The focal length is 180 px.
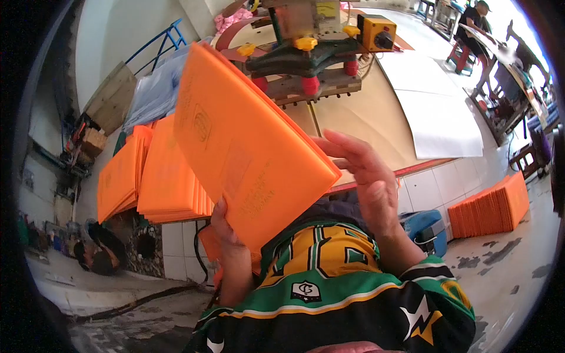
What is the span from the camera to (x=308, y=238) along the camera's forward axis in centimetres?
38.9

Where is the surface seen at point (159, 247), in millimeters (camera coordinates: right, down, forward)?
(-1262, 733, 1312)

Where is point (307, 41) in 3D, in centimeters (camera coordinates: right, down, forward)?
(3.1, -22.8, 25.4)

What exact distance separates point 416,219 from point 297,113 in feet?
2.094

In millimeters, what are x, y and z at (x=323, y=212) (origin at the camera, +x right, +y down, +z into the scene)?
(97, 115, 504)

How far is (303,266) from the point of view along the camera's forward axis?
324 mm

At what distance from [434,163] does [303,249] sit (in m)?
0.411

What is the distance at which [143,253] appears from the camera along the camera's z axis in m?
1.270

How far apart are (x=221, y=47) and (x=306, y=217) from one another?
0.705 metres

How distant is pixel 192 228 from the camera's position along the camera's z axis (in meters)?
1.293

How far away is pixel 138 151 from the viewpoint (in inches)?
18.48

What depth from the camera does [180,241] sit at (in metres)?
1.302

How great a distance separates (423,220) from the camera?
0.584m

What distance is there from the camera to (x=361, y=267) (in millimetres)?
283

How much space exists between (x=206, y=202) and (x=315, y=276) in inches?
11.87

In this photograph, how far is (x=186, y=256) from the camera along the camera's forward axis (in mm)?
1242
